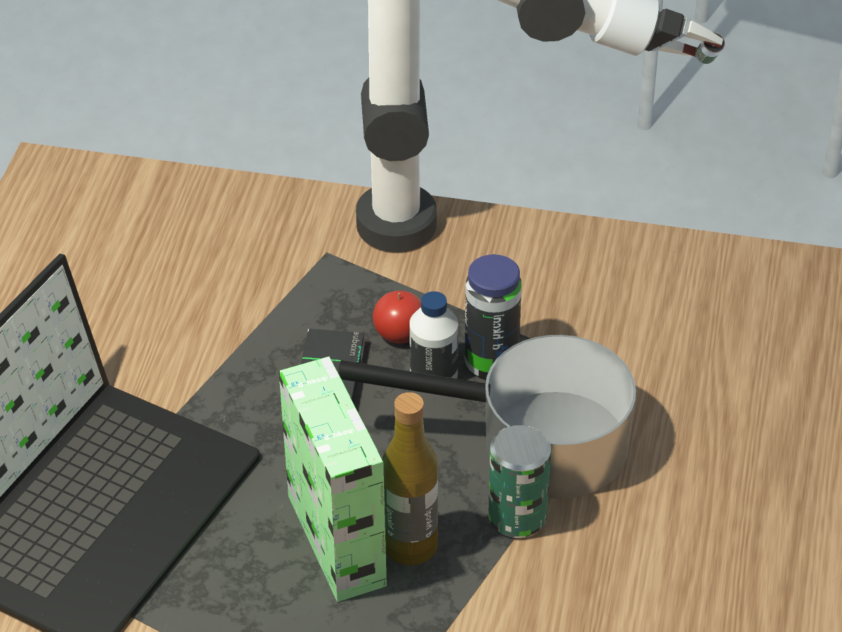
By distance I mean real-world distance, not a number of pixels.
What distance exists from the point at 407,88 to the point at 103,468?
577 millimetres

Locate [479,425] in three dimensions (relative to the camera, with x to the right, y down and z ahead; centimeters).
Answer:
(6.9, 12.8, 244.9)

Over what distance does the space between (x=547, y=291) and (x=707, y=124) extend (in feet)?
5.443

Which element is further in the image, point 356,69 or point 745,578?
point 356,69

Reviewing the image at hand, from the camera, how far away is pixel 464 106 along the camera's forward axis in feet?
13.850

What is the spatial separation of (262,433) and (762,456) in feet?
1.908

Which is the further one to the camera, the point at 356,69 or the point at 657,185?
the point at 356,69

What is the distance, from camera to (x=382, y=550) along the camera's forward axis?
2236 mm

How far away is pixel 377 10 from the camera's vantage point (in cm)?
242.3

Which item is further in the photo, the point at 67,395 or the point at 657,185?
the point at 657,185

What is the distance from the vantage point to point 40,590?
7.427 feet

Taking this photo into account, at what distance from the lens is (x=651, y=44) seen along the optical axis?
2517mm

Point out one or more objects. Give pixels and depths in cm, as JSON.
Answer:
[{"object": "box", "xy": [334, 478], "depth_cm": 212.4}, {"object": "can", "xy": [518, 481], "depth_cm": 225.6}]

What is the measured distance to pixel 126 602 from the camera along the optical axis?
2.253m

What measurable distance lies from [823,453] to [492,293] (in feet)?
1.398

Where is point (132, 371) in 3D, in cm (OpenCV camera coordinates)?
(-34.7, 6.7, 251.5)

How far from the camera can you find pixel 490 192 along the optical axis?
4.035 meters

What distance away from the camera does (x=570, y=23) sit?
2447 millimetres
